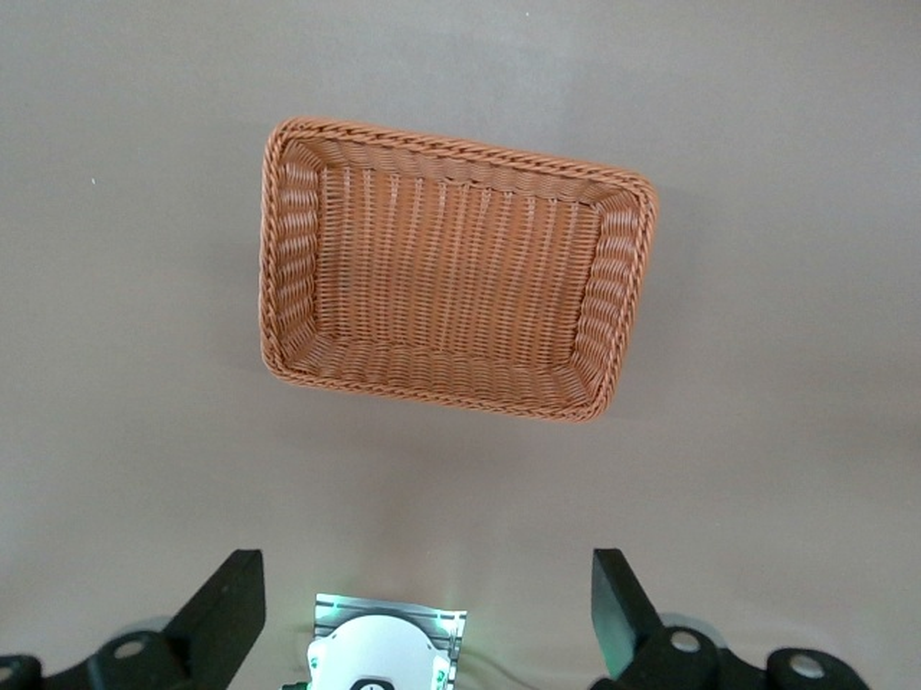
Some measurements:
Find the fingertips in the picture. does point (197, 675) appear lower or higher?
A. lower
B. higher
A. lower
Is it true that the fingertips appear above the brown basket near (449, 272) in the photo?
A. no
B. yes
A. no
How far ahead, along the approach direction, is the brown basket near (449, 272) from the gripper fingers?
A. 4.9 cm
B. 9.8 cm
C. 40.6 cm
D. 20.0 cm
C. 40.6 cm
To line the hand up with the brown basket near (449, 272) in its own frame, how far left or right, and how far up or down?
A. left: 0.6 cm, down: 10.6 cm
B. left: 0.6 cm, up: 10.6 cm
B. left: 0.6 cm, up: 10.6 cm
